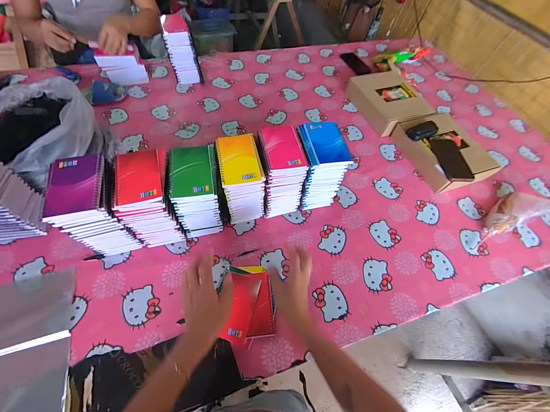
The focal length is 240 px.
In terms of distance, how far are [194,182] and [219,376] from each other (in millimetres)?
404

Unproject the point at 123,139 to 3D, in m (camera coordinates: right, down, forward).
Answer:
(-0.498, -0.220, 0.790)

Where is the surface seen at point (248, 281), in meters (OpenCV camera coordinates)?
(-0.060, 0.169, 0.538)

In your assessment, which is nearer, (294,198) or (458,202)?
(294,198)

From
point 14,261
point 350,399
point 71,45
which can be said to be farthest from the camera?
point 71,45

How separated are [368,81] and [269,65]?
46.3 centimetres

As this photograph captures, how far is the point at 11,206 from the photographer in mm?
533

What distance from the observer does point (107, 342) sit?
19.84 inches

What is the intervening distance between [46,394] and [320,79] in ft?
4.24

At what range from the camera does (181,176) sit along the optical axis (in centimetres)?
49.3

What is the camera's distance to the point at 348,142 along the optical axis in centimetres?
88.8

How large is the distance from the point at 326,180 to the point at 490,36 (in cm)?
133.9

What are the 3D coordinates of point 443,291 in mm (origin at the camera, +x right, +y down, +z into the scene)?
(436, 222, 620)

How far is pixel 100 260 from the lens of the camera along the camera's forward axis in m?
0.59

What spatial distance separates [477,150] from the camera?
0.81 meters

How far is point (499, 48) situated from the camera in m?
1.13

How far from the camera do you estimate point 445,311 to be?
5.008 feet

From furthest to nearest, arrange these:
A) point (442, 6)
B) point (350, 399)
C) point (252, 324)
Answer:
point (442, 6), point (252, 324), point (350, 399)

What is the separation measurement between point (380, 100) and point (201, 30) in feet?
6.51

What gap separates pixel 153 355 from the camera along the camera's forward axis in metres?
0.50

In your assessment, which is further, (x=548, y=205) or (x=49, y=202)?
(x=548, y=205)

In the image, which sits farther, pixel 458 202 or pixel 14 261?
pixel 458 202

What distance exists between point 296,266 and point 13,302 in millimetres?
627
